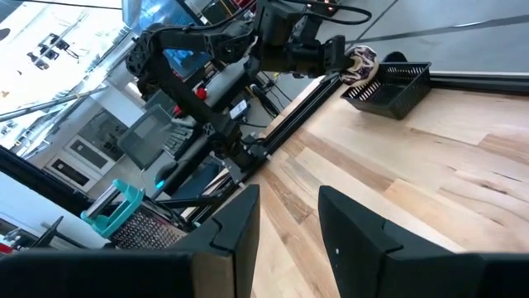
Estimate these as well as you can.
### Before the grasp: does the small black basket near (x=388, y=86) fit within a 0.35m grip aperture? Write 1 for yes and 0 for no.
1

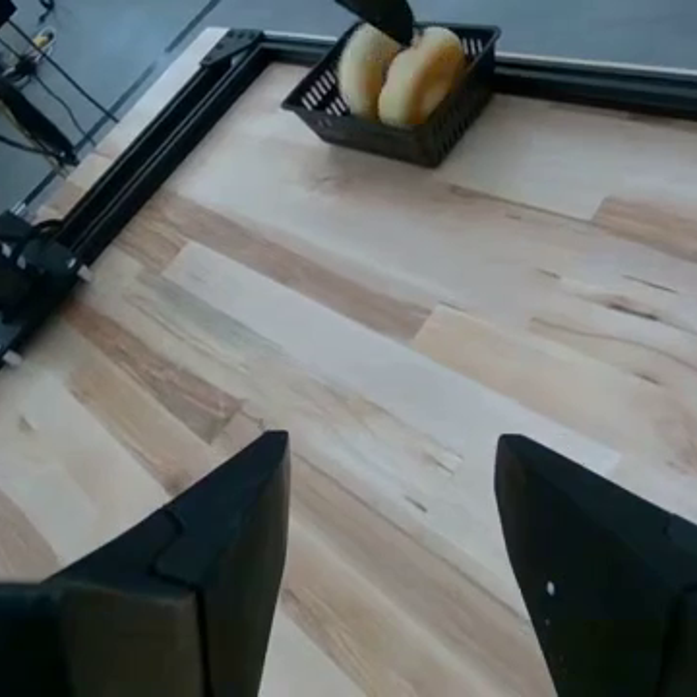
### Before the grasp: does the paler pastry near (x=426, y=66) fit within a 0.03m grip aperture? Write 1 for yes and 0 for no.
0

